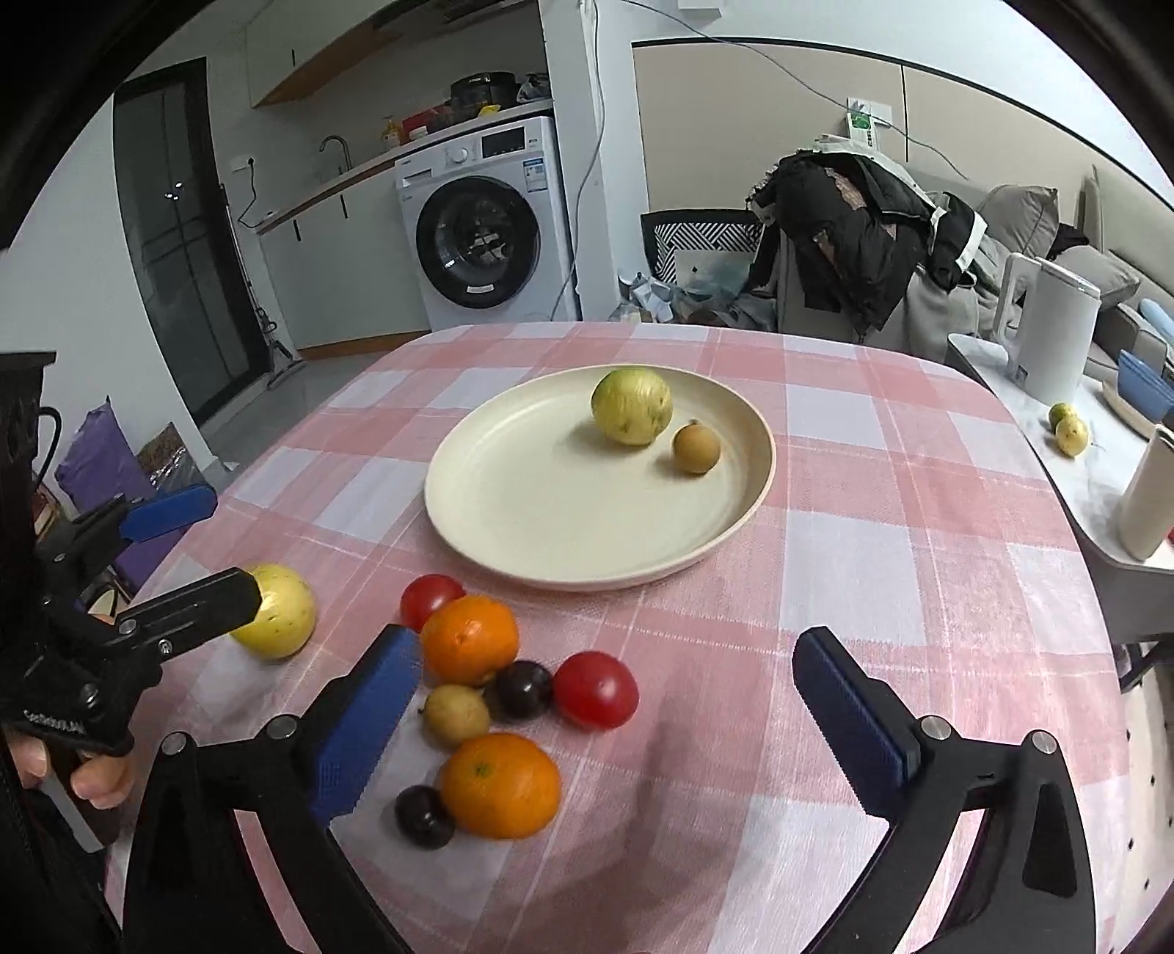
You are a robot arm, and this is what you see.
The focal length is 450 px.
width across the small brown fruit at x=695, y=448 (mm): 25
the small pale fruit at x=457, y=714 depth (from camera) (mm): 128
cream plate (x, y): x=514, y=544
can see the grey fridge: No.
